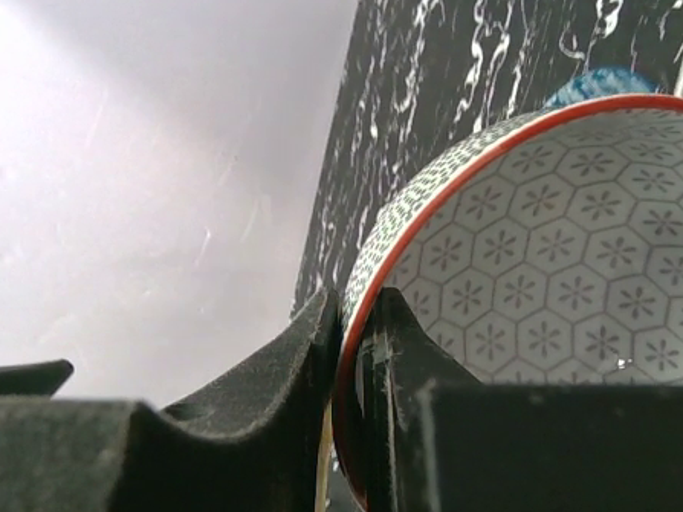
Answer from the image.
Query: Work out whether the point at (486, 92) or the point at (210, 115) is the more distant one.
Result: The point at (210, 115).
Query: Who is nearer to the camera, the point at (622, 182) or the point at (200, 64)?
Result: The point at (622, 182).
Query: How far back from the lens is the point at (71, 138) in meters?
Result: 0.830 meters.
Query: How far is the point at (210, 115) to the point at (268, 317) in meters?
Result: 0.320 meters.
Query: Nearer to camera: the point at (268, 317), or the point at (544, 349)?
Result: The point at (544, 349).
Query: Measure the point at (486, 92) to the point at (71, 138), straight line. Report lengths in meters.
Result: 0.578 meters.
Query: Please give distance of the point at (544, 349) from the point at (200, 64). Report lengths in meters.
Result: 0.808 meters.
